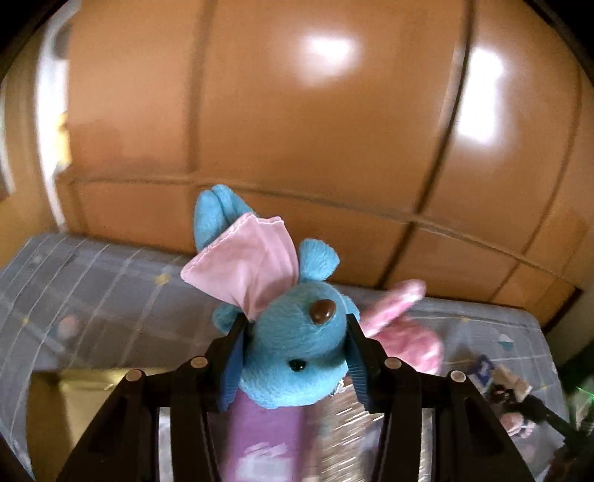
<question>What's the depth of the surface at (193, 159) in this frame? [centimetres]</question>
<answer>31.8 cm.</answer>
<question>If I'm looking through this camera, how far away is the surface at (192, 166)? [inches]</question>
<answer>12.8 in.</answer>
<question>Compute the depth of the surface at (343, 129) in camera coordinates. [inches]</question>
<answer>10.9 in.</answer>
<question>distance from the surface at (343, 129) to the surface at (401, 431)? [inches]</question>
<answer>13.0 in.</answer>
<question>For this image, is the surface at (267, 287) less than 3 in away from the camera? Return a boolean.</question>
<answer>False</answer>
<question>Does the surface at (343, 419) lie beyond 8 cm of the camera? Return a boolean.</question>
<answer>True</answer>
